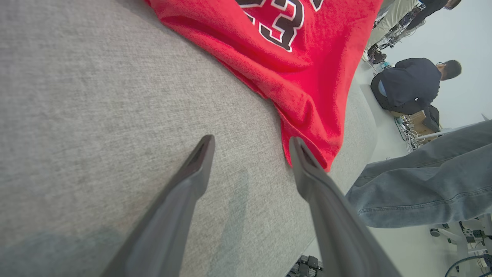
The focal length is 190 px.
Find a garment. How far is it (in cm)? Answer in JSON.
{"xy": [426, 187], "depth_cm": 47.5}
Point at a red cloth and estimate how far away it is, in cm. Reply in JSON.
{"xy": [298, 70], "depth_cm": 18.0}
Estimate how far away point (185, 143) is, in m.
0.106
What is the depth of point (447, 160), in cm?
47.6
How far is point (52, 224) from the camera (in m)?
0.064
